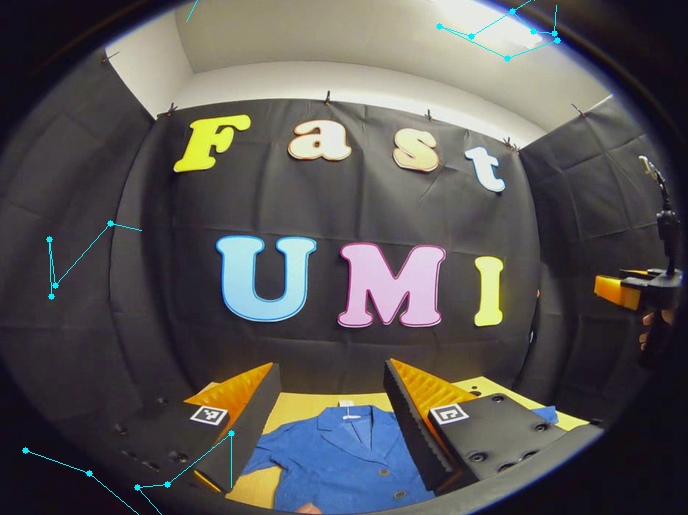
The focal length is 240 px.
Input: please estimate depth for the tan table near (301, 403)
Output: 583 mm
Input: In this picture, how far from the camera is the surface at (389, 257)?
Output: 694 mm
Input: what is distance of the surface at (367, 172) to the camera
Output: 697 mm
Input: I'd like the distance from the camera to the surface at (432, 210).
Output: 703 mm
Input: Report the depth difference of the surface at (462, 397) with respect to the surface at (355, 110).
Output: -643 mm
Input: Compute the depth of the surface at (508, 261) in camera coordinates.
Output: 680 mm
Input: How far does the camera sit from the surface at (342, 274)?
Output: 698 mm
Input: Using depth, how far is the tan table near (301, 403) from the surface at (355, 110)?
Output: 1158 mm
